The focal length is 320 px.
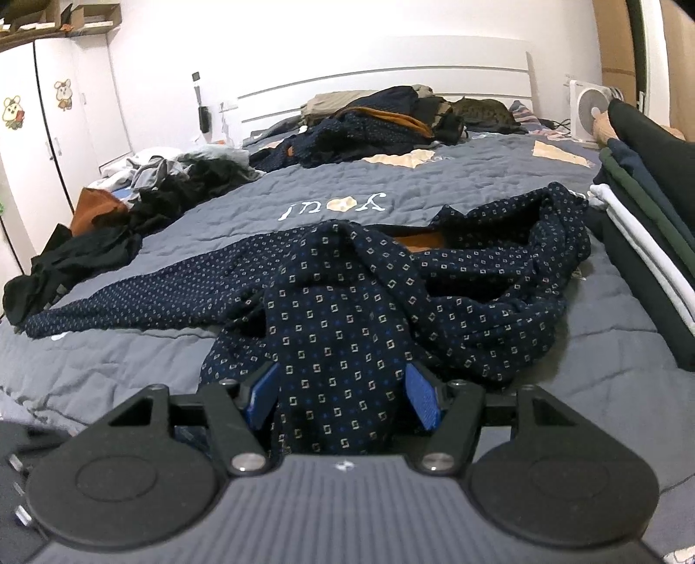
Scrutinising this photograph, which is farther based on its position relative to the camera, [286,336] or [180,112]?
[180,112]

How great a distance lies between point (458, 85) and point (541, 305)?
5.571 ft

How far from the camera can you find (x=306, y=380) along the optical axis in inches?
7.13

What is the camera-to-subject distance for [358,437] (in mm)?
160

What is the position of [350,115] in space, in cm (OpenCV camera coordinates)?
(2.2, -54.2, 89.5)

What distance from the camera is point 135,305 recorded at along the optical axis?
15.35 inches

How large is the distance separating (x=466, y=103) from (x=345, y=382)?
1471 millimetres

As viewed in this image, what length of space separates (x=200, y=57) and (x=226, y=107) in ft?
1.468

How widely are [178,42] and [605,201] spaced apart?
2496mm

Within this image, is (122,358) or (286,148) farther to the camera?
(286,148)

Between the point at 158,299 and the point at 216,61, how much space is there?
200.3 centimetres

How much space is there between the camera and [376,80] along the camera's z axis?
1491mm

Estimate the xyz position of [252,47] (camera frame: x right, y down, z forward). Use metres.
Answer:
(-0.557, -1.493, 1.505)

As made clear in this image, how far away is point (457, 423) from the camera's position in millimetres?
68

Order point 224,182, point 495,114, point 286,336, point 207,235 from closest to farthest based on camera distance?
point 286,336
point 207,235
point 224,182
point 495,114

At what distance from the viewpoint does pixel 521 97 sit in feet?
4.449

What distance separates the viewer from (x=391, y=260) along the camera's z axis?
0.716 ft

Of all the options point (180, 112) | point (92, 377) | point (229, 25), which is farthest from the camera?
point (180, 112)

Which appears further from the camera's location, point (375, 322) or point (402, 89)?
point (402, 89)

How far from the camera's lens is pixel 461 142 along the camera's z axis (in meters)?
0.956

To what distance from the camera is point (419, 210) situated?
532 mm

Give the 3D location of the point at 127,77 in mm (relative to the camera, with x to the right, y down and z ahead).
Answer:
(-1684, -1661, 1668)

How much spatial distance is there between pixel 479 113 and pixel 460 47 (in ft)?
1.821
